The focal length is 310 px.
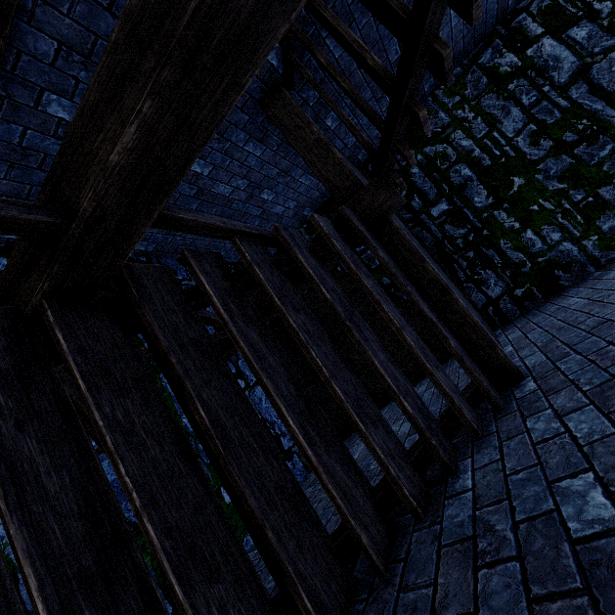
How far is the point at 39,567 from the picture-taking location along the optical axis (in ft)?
3.74

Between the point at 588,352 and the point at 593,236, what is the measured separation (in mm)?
3509

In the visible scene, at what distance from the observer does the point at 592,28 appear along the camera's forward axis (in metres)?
4.60

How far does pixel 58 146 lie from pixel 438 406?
461cm

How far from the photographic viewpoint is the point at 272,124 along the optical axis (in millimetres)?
4079

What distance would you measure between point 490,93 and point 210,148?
4725mm

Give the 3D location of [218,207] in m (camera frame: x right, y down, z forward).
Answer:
(-1.38, -1.54, 4.83)

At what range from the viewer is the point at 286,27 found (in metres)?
1.14

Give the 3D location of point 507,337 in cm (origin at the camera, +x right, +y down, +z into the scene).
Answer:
(281, 43, 441)

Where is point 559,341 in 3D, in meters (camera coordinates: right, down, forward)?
(2.41, 0.33, 3.01)

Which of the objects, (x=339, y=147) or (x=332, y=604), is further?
(x=339, y=147)

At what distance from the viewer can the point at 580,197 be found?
4.80m

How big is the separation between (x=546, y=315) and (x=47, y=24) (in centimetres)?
580

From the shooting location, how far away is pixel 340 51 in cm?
375

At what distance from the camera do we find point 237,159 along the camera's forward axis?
423cm

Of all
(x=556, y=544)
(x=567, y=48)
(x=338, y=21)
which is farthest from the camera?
(x=567, y=48)

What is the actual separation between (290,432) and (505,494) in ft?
3.67

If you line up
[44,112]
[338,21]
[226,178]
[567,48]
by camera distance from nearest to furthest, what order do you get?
[338,21]
[44,112]
[226,178]
[567,48]

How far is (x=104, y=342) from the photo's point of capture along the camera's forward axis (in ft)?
5.40

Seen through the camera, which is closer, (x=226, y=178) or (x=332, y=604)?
(x=332, y=604)

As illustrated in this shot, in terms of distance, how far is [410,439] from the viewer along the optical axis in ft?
10.3

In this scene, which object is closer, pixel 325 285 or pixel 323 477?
pixel 323 477

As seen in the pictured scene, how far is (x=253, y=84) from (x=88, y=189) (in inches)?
117
